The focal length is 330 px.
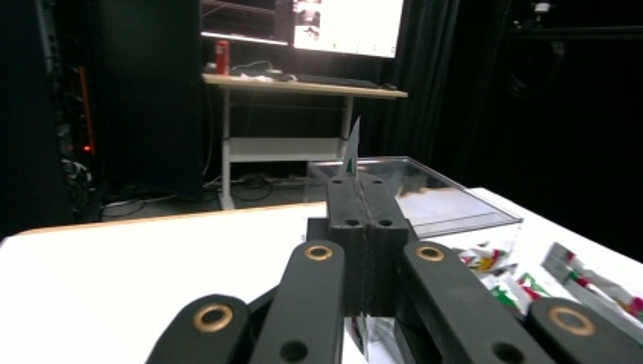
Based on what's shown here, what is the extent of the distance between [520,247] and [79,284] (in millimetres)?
565

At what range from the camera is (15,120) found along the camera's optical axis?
3.486 ft

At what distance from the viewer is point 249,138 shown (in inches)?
72.82

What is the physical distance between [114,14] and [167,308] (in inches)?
62.71

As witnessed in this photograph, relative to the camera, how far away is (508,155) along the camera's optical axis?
147.1cm

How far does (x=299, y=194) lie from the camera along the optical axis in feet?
6.967

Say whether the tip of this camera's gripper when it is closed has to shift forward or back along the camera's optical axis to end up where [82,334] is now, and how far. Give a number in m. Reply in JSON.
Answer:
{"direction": "forward", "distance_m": 0.160}

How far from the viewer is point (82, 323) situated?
28.3 cm

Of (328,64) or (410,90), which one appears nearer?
(328,64)

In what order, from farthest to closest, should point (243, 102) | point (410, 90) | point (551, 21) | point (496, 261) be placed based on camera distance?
point (410, 90), point (243, 102), point (551, 21), point (496, 261)

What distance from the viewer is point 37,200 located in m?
1.141

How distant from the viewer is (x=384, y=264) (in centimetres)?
8.1

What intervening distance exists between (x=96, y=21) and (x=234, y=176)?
1.065m

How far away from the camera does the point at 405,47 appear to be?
2.343 m

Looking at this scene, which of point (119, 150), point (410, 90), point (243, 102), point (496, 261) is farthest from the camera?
point (410, 90)

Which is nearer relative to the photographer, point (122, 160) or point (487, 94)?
point (487, 94)

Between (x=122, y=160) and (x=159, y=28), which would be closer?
(x=159, y=28)

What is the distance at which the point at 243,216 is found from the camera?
0.486 m

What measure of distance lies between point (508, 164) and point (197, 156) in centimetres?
141.9

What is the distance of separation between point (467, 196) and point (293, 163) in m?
1.938

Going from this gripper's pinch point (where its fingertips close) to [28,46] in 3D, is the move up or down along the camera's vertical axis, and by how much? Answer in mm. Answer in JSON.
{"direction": "up", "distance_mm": 446}

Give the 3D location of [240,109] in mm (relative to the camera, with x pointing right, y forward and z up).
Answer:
(-465, 1882, 414)

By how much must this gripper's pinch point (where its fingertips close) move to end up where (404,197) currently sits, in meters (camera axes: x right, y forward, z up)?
(0.106, 0.347, -0.014)

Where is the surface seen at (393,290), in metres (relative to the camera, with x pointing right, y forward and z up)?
(0.018, 0.082, -0.027)

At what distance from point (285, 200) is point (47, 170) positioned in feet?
3.772

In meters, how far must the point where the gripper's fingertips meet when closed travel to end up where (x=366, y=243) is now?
0.033

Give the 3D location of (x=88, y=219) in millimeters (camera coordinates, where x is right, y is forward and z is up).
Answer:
(-994, 1393, -157)
